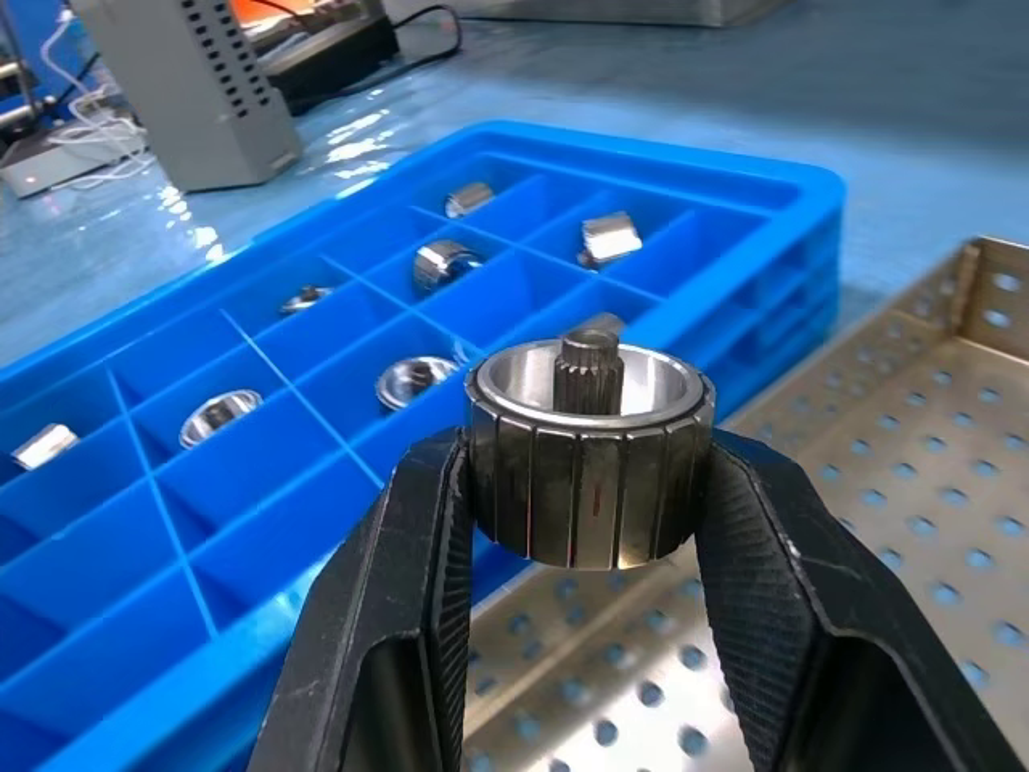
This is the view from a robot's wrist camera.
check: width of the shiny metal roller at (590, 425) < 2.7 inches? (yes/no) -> Yes
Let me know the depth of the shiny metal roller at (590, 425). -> 3.1 inches
